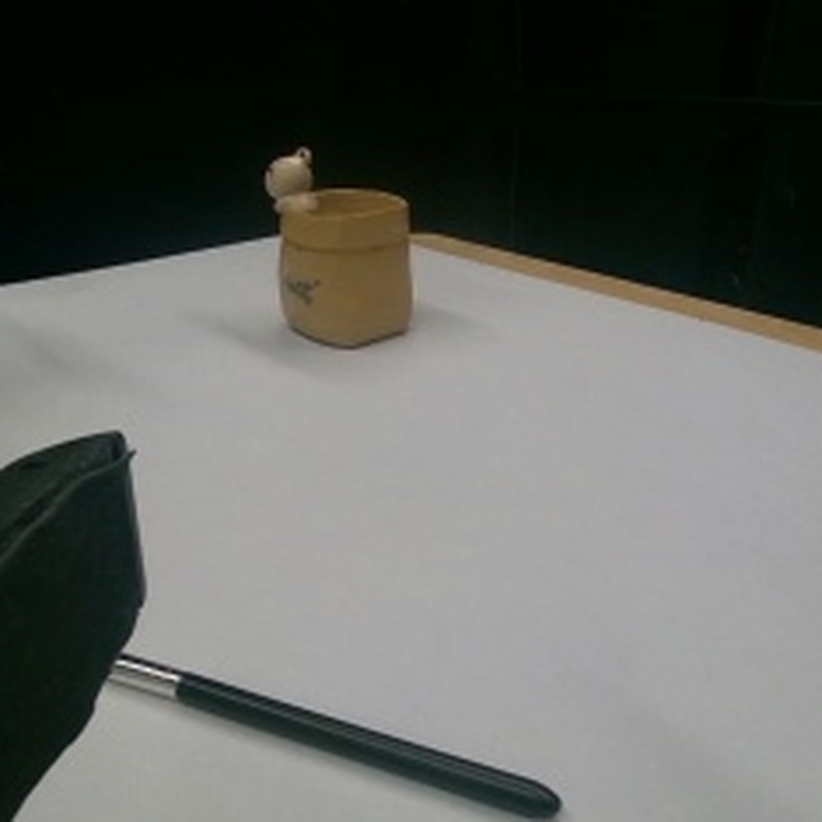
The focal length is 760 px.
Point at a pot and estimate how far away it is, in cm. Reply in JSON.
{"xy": [344, 264], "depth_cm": 42.2}
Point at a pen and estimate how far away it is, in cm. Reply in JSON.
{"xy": [330, 732], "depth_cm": 18.7}
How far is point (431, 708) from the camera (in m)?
0.202
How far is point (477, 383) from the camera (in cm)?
39.9
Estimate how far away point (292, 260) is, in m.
0.438
